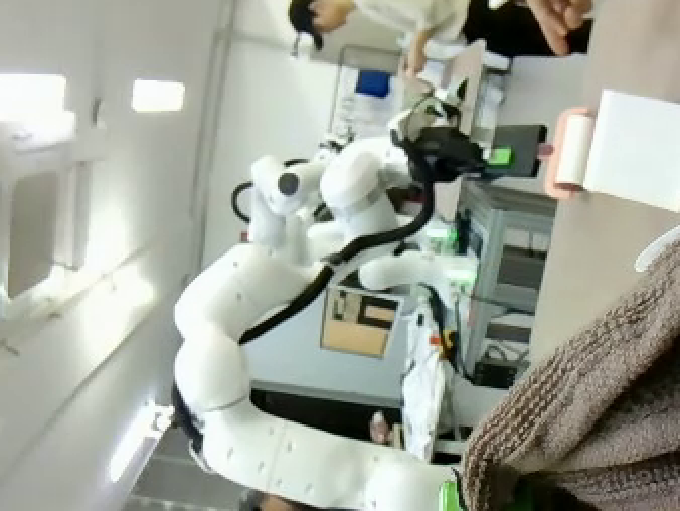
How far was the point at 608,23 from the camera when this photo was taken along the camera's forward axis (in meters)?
1.02

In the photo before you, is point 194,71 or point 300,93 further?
point 300,93

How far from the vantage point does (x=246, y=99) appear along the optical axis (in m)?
6.06

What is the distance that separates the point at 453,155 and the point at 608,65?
0.28 metres

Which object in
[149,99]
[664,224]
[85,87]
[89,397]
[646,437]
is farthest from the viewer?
[149,99]

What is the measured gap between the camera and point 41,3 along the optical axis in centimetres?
281.6

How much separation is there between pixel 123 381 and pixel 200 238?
5.819 ft

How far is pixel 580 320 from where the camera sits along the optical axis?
3.156 feet

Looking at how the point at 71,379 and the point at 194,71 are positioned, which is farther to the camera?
the point at 194,71

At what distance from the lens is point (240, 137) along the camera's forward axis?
19.928 ft

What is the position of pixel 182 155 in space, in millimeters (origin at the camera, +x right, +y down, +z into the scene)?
(-1180, -739, 5374)

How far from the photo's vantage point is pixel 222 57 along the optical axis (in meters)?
5.95

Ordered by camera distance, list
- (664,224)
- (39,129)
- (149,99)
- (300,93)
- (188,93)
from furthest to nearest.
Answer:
(300,93)
(188,93)
(149,99)
(39,129)
(664,224)

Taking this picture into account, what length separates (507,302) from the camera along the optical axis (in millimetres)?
2453

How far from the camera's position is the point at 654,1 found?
0.84 m

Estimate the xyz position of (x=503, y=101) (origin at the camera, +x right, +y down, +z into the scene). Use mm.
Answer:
(1201, -1165, 5352)

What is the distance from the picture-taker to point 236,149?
19.946ft

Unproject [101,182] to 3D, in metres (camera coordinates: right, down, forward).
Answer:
(-1.304, -0.406, 3.878)

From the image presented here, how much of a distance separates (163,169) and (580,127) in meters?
4.36

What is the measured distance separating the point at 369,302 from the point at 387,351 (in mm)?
302

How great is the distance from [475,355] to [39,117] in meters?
2.09

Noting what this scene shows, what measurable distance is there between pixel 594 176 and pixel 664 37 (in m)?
0.21
